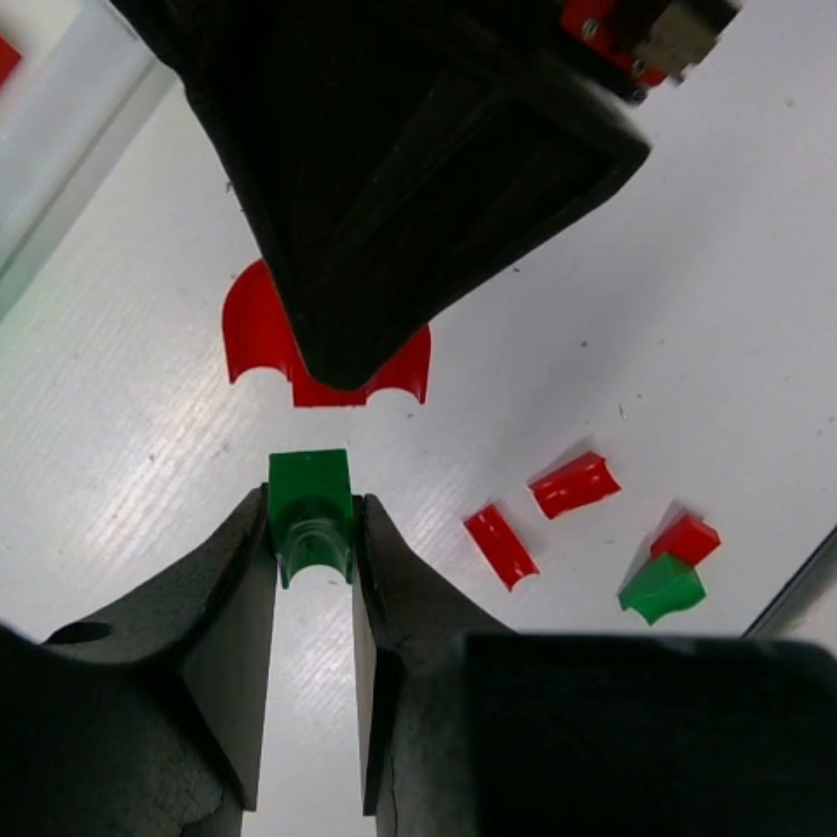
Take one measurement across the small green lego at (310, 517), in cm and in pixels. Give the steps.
Physical span ≈ 1.6 cm
Endpoints: (270, 521), (353, 514)
Span in the image = √((353 - 270)² + (521 - 514)²) = 83 px
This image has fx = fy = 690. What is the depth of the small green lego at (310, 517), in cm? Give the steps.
Distance from the camera = focal length × physical span / span in the image = 690 × 1.6 / 83 = 13.3 cm
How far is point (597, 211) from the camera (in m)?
0.290
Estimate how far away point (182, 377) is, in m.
0.301
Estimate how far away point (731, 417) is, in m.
0.298
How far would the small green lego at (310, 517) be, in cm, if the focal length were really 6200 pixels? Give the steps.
Distance from the camera = focal length × physical span / span in the image = 6200 × 1.6 / 83 = 119.5 cm
